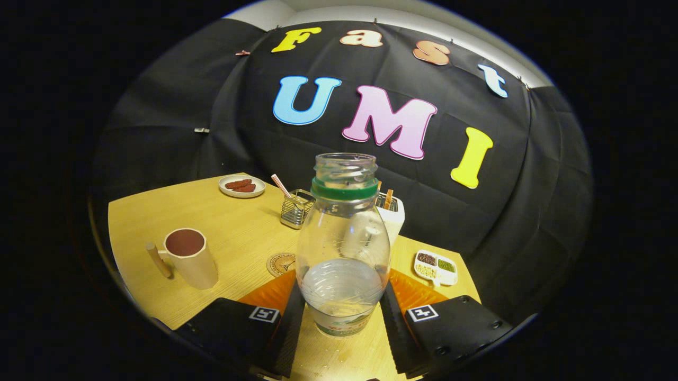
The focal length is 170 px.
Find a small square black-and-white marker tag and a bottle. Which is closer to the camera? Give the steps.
Small square black-and-white marker tag: pixel (422, 313), depth ≈ 6.5 cm
Bottle: pixel (342, 246), depth ≈ 8.7 cm
Depths: 6.5 < 8.7
Closer to the camera: small square black-and-white marker tag
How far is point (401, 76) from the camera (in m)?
0.547
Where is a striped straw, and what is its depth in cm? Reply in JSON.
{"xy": [290, 196], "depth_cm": 45.7}
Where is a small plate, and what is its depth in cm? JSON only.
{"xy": [234, 178], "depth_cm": 67.3}
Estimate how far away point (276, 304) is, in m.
0.082
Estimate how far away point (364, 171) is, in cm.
8.2
